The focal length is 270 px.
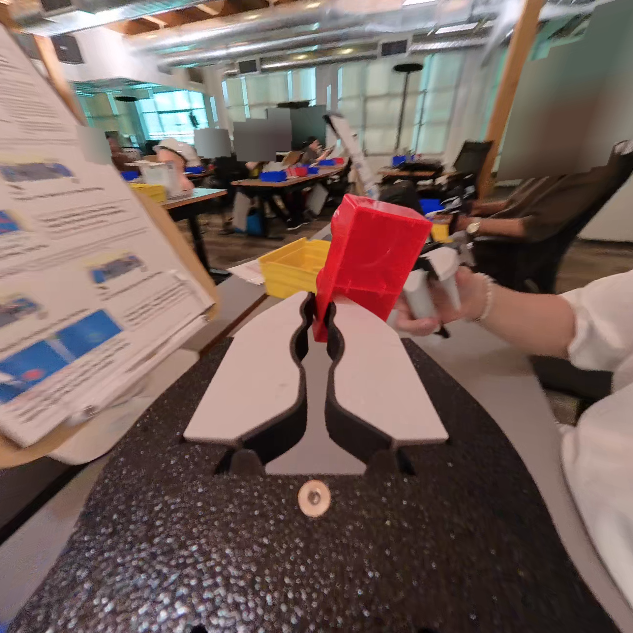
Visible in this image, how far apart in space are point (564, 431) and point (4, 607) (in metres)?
0.643

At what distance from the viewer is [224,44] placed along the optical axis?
16.290ft

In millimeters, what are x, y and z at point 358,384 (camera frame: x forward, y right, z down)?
(76, 12, 20)

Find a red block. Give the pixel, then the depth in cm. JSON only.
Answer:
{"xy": [373, 256], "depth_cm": 10.5}

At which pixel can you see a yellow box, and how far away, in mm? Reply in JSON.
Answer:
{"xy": [291, 270], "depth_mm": 630}

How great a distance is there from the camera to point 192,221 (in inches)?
94.92

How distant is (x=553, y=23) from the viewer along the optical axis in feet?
12.088

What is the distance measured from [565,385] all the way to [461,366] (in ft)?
0.686

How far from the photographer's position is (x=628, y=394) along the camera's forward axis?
0.287m

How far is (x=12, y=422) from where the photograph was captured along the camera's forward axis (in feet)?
0.805

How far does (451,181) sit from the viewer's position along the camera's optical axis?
8.163 ft

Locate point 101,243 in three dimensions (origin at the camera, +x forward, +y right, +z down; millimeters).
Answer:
(350, -283, -96)

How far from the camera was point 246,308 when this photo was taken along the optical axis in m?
0.668

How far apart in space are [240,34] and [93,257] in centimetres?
658.6

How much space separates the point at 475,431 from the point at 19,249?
0.429m

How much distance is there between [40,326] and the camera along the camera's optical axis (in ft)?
0.921

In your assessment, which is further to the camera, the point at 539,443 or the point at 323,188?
the point at 323,188

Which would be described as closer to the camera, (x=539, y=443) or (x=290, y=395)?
(x=290, y=395)

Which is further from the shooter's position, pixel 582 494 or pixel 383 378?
pixel 582 494
